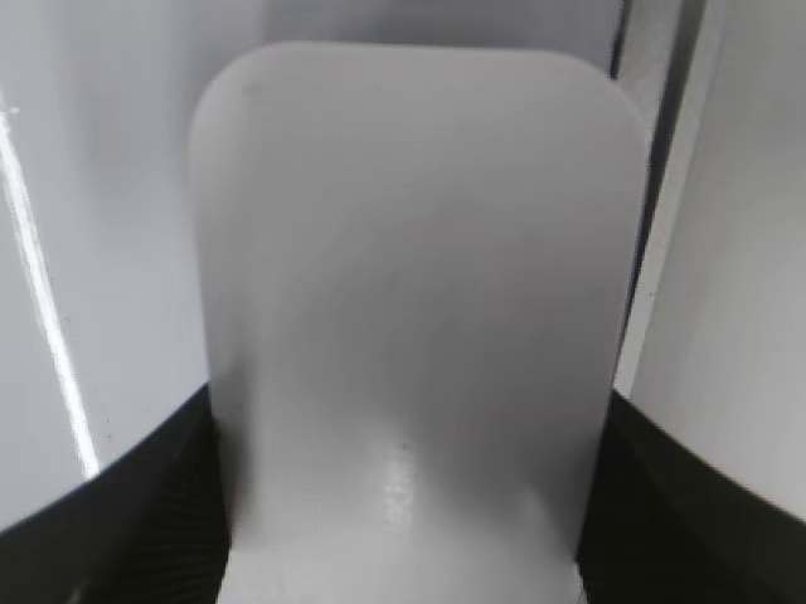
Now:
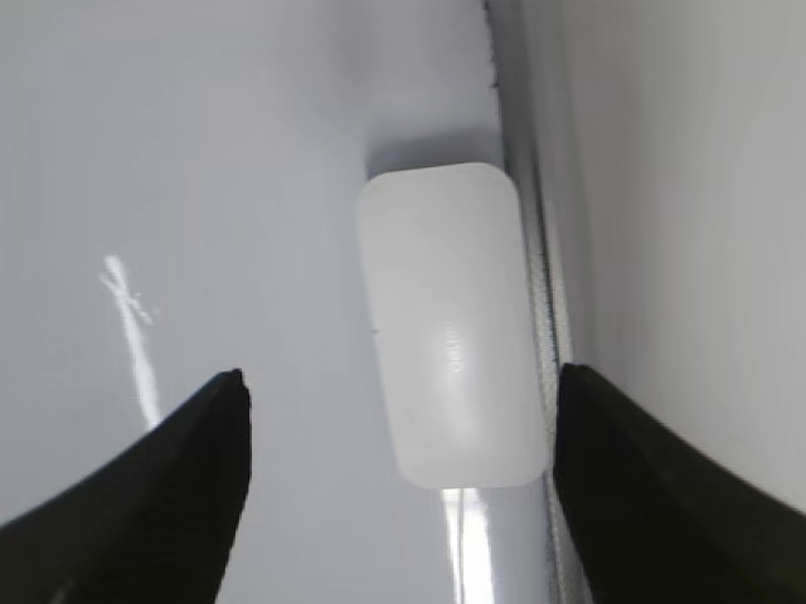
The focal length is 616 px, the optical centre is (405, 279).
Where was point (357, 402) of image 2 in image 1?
hidden
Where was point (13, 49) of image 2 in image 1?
out of view
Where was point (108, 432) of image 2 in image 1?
out of view
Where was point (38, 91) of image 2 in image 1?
out of view
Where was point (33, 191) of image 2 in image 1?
out of view
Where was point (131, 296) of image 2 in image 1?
out of view
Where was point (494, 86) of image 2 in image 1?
out of view
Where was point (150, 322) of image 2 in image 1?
out of view
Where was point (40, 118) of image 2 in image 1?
out of view
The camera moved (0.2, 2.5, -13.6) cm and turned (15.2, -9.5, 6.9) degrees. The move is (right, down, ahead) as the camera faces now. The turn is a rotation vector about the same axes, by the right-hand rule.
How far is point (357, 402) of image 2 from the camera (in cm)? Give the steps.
Same point in image 1: hidden, so can't triangulate
Depth ≈ 28.1 cm
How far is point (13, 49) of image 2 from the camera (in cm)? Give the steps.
Same point in image 1: out of view, so can't triangulate
Depth ≈ 26.6 cm
